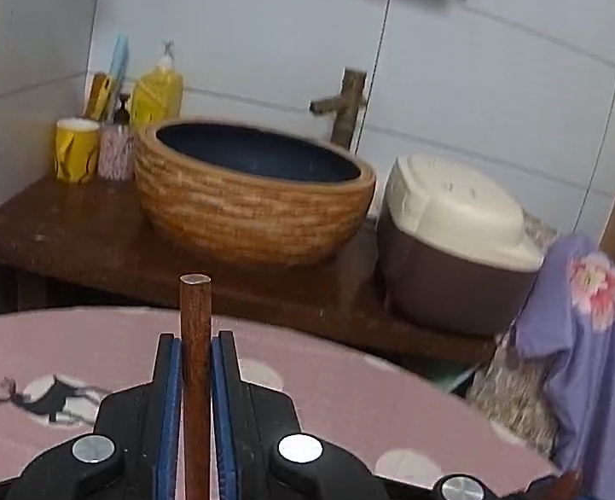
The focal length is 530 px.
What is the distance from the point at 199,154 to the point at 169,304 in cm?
34.0

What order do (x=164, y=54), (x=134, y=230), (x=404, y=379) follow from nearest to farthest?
(x=404, y=379), (x=134, y=230), (x=164, y=54)

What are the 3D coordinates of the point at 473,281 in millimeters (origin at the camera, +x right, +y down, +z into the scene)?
(217, 42, 654)

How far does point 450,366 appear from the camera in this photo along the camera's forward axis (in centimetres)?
76.5

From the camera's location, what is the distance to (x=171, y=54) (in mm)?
964

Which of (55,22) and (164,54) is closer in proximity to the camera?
(55,22)

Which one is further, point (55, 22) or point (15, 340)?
point (55, 22)

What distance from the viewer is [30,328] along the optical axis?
1.605 ft

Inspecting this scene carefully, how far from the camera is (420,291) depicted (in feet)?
2.248

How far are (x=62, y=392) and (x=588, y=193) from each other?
46.89 inches

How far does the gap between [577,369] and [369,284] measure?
353 mm

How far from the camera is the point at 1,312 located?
30.90 inches

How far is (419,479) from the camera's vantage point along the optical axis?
448 mm

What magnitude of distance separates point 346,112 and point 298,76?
0.140 metres

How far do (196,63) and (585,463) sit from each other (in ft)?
3.356

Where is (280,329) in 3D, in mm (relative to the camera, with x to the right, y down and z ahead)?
(-31, 96, 626)

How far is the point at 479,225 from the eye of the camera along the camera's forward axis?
2.072 feet

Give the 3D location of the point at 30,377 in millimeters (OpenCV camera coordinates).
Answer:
(-251, 124, 425)

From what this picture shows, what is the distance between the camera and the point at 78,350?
486mm

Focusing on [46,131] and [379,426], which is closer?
[379,426]

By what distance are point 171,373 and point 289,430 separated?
0.030m

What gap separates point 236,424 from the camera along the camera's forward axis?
0.092 metres

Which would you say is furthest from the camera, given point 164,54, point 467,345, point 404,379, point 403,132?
point 403,132
